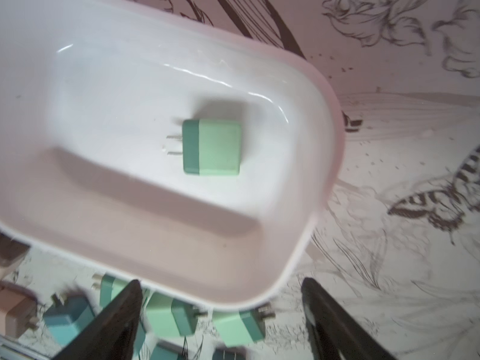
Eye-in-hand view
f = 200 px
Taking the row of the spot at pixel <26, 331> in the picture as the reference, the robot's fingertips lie above it.
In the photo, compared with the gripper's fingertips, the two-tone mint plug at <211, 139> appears higher.
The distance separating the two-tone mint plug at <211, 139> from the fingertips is 0.10 meters.
